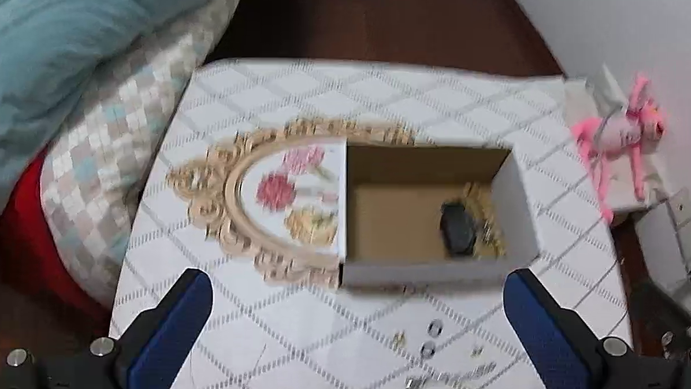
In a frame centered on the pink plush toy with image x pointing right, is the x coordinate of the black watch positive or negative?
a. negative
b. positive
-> a
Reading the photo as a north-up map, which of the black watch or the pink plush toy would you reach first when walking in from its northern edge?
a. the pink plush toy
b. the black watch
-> a
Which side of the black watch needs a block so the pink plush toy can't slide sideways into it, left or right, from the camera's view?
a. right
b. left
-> a
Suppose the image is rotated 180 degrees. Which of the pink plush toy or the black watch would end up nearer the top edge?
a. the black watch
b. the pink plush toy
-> a
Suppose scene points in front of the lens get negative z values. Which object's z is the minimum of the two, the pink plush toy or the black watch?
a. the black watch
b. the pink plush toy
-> b
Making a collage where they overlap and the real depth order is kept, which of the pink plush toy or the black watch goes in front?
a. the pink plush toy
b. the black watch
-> b
